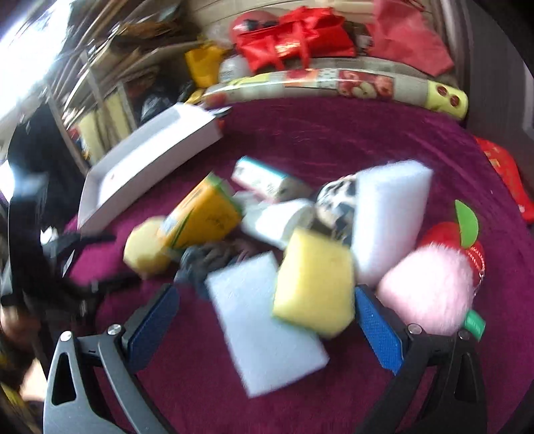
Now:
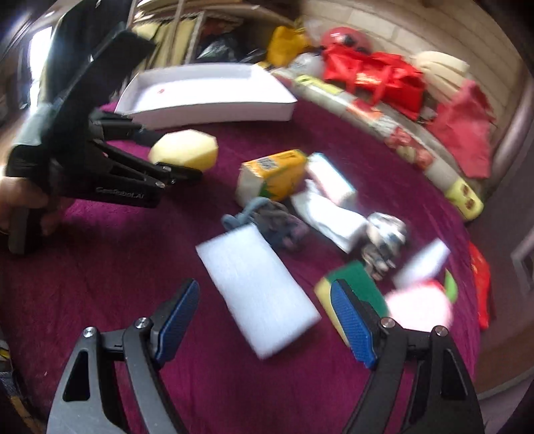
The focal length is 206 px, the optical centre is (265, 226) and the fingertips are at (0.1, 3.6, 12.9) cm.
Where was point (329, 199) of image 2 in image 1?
[268, 200]
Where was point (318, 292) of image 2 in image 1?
[273, 311]
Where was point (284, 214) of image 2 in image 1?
[215, 255]
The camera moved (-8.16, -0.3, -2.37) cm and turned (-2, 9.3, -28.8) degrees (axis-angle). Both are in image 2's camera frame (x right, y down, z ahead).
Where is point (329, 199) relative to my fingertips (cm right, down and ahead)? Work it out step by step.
In image 1: (268, 200)
Lens distortion: small
Corrected for the turn = (268, 200) rotated by (2, -9.3, 28.8) degrees = (250, 189)
Disparity in x = 250 - 329 = -79 px
Pixels from centre = 250 - 265 = -15 px
Depth = (focal length · move right - pixels from centre · move ahead) / disparity = (206 · (-8.16) - (-15) · (-2.37)) / (-79) = (-1680.96 - 35.55) / (-79) = -1716.51 / (-79) = 21.7 cm
Right of the camera ≈ 7.1 cm
Down from the camera ≈ -2.9 cm
From the fingertips = (right, down, depth) - fingertips = (7.1, -2.9, 21.7) - (0.1, 3.6, 12.9) = (7.0, -6.5, 8.8) cm
Between the fingers? no
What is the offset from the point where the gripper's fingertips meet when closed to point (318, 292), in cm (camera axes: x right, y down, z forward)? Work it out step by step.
In image 1: (273, 311)
Lens distortion: small
Corrected for the turn = (273, 311) rotated by (2, -9.3, 28.8) degrees = (200, 290)
Disparity in x = 200 - 318 = -118 px
Pixels from centre = 200 - 265 = -65 px
Depth = (focal length · move right - pixels from centre · move ahead) / disparity = (206 · (-8.16) - (-65) · (-2.37)) / (-118) = (-1680.96 - 154.05) / (-118) = -1835.01 / (-118) = 15.6 cm
Right of the camera ≈ 4.3 cm
Down from the camera ≈ 5.3 cm
From the fingertips = (right, down, depth) - fingertips = (4.3, 5.3, 15.6) - (0.1, 3.6, 12.9) = (4.2, 1.7, 2.7) cm
Between the fingers? no
